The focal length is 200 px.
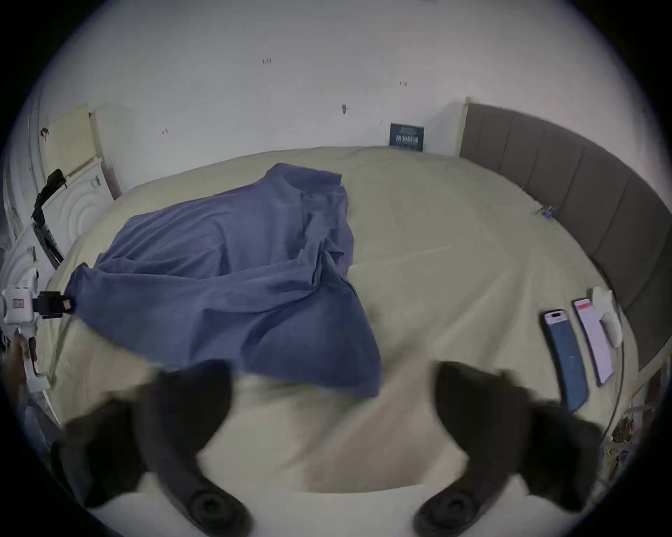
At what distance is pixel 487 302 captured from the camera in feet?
0.62

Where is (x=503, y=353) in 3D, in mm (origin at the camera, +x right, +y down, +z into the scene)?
(172, 87, 144)

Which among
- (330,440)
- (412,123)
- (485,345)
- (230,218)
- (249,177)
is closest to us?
(330,440)

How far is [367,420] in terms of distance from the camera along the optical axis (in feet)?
0.41

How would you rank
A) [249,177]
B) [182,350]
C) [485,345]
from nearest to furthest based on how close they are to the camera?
[485,345], [182,350], [249,177]

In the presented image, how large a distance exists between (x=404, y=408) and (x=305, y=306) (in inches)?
5.44

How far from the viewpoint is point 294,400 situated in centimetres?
13.6

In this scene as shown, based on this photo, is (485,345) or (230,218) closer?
(485,345)

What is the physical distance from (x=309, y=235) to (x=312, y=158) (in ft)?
1.57

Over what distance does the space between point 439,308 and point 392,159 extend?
22.65 inches

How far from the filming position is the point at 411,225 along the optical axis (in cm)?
29.4

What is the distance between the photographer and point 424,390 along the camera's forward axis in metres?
0.14

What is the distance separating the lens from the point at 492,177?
0.48 m

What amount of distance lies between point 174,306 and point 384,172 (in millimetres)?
531

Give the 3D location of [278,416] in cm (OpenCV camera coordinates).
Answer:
(-4.6, 11.8, 12.6)

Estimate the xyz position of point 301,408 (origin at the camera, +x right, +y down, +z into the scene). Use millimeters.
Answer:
(-28, 111, 132)

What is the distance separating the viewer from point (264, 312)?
0.21 m

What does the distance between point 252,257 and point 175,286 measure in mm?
124

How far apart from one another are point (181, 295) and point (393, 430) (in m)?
0.29

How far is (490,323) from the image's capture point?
170mm

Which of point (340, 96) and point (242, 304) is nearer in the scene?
point (242, 304)

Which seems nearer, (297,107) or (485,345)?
(485,345)

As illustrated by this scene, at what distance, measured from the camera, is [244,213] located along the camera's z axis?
0.30 metres
